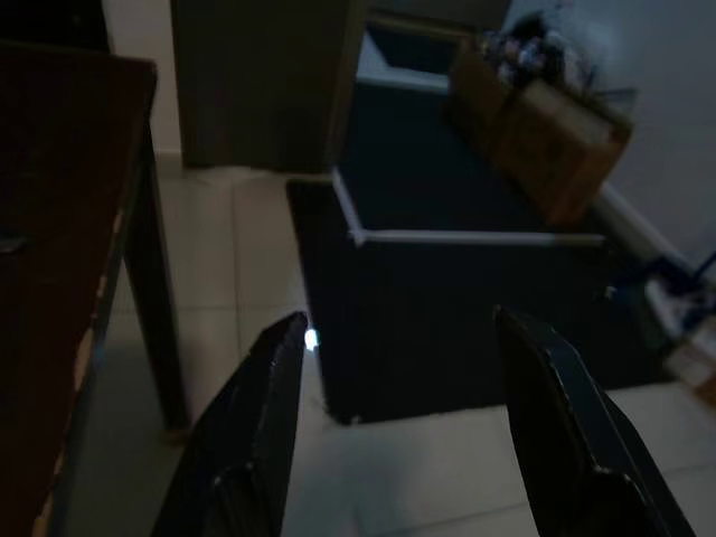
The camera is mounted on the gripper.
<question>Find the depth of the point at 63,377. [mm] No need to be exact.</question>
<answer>200 millimeters.</answer>
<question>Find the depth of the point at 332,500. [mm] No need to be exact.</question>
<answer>798 millimeters.</answer>
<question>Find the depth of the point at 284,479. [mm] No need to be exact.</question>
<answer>83 millimeters.</answer>
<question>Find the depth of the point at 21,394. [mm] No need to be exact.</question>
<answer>191 millimeters.</answer>
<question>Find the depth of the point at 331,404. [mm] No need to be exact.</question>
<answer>921 millimeters.</answer>
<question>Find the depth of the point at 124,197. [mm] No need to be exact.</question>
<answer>289 millimeters.</answer>
